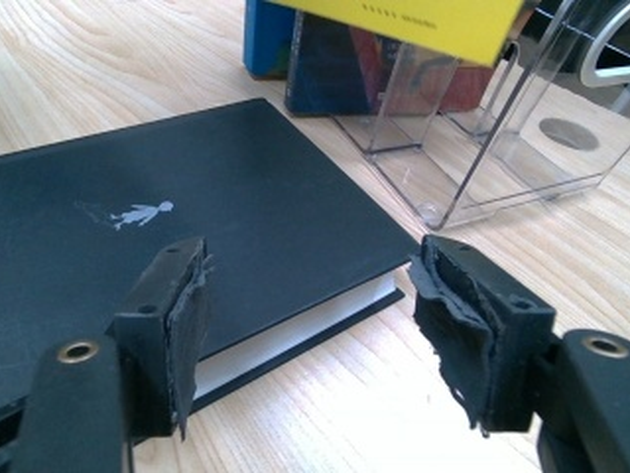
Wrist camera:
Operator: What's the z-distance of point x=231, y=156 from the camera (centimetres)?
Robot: About 22.2 centimetres.
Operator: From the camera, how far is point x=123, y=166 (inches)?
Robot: About 7.9 inches.
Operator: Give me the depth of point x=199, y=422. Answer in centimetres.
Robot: About 16.5 centimetres.
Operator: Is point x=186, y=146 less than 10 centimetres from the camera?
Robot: No.
